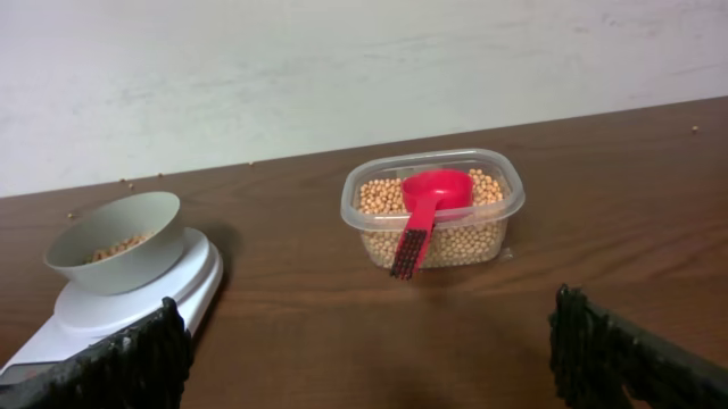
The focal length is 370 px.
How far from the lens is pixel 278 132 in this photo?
61.7cm

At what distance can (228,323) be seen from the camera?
333mm

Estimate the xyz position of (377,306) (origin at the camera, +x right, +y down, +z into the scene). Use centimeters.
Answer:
(1.5, 9.1, 32.2)

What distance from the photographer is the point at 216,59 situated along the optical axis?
0.56 meters

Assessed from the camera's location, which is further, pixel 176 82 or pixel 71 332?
pixel 176 82

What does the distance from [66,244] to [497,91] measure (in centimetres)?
58.2

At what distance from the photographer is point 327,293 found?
34.4 centimetres

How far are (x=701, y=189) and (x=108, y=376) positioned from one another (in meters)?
0.51

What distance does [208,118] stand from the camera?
0.61 m

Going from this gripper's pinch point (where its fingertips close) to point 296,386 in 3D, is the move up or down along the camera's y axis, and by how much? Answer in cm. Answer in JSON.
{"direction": "down", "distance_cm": 10.1}

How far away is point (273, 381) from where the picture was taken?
27.7 cm

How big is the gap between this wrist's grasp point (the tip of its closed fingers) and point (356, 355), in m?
0.21

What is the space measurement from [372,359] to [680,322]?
0.22 meters

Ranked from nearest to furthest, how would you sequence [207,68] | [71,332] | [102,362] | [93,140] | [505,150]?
[102,362] < [71,332] < [505,150] < [207,68] < [93,140]

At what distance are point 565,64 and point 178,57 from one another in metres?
0.58

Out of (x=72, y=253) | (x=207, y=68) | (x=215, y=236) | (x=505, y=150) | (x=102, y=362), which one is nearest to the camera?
(x=102, y=362)

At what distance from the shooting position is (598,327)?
75 mm

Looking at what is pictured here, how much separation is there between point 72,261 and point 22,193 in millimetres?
517

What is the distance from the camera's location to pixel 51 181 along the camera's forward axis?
2.242 ft

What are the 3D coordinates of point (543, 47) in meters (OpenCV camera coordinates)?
(0.266, -0.226, 0.533)

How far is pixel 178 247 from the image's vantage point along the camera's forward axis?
355 millimetres

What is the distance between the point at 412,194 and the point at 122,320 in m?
0.27

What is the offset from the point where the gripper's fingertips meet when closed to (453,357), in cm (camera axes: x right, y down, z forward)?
(6.8, 7.8, 17.3)

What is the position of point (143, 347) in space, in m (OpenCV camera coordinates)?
(-0.047, 0.032, 0.080)

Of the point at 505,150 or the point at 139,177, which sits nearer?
the point at 505,150

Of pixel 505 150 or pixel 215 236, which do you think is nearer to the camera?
pixel 215 236

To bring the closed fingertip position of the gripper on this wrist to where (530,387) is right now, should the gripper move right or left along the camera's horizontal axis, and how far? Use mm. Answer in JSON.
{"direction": "right", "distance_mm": 111}
